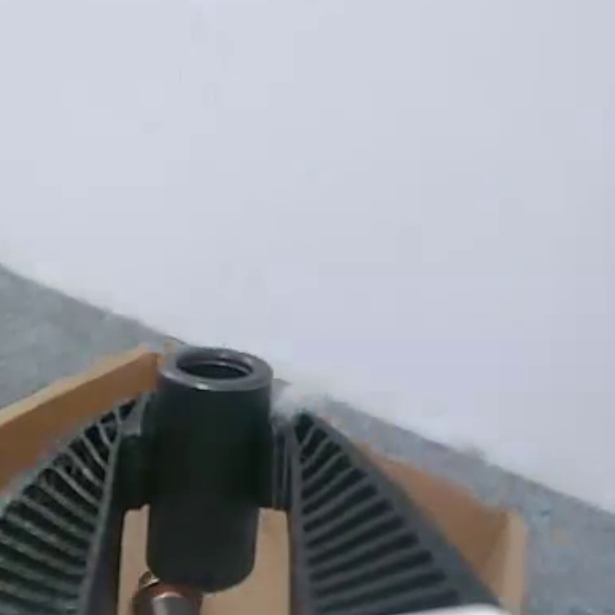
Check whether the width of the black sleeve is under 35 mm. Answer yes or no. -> Yes.
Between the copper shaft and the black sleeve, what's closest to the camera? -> The black sleeve is nearer the lens.
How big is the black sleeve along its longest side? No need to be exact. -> It's about 38 mm long.
